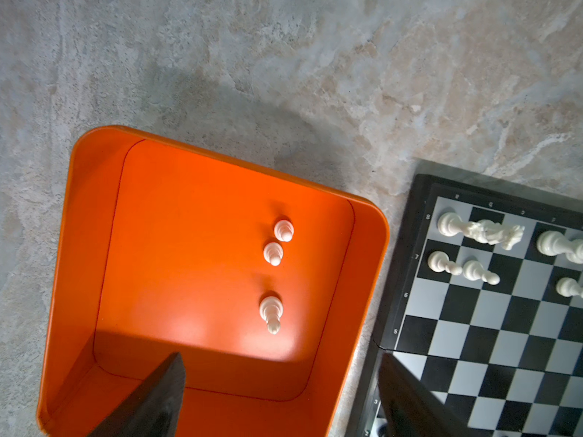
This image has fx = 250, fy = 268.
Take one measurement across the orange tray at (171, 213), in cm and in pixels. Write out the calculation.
Real size ~ 18.5 cm
Edges: (55, 276), (364, 319)
Size in the image = sqrt((364 - 55)**2 + (319 - 276)**2) = 312 px
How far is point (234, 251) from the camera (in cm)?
20.1
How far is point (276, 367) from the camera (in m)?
0.221
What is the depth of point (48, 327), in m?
0.138
